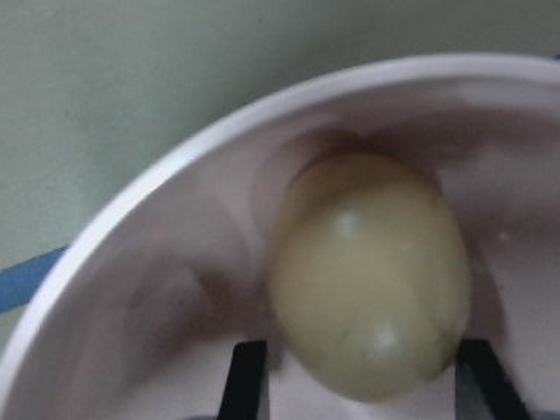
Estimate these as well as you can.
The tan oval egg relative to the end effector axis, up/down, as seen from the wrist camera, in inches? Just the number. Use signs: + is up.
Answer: +1.3
